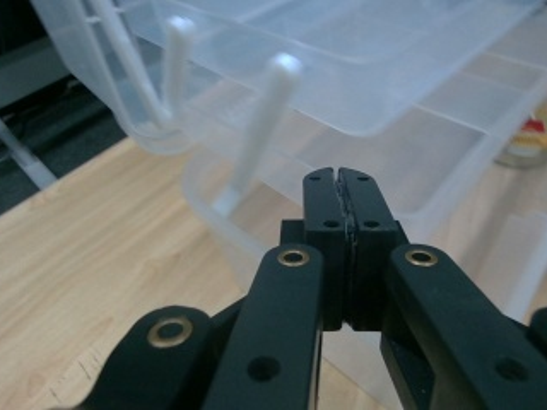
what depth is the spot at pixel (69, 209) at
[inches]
The camera is 14.6 inches from the spot at pixel (69, 209).
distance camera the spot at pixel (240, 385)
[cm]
The camera is 4.9 centimeters from the spot at pixel (240, 385).
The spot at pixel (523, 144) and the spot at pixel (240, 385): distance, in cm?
Best guess: 35.1 centimeters.
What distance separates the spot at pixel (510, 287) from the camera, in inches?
9.6 inches or so.
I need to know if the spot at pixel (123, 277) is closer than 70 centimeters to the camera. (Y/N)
Y
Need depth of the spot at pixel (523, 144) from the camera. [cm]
Around 30.7 centimeters.
